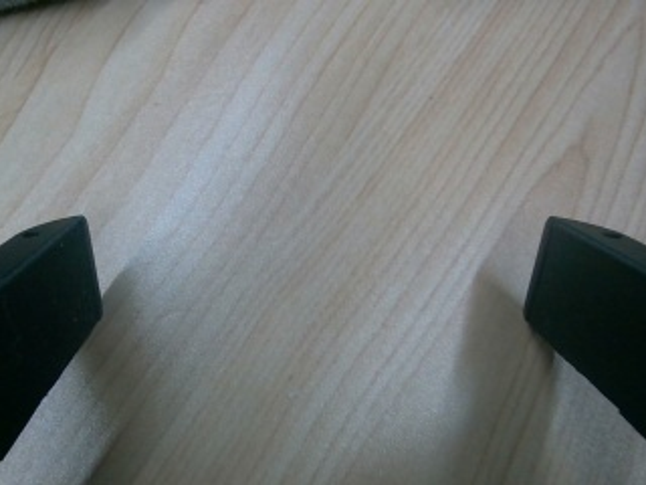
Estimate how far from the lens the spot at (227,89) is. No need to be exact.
About 115 mm.
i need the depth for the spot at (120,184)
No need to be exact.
101 mm or so.
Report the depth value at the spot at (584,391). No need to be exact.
Looks like 94 mm.
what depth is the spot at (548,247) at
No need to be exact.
84 mm or so.
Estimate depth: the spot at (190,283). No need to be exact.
93 mm, roughly.
